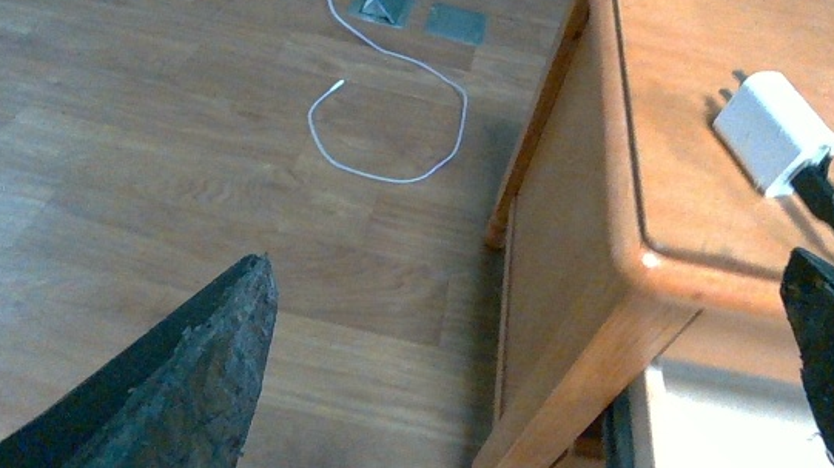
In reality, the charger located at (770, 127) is 4.0 cm wide.
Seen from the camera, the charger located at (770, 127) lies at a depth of 27.7 cm.
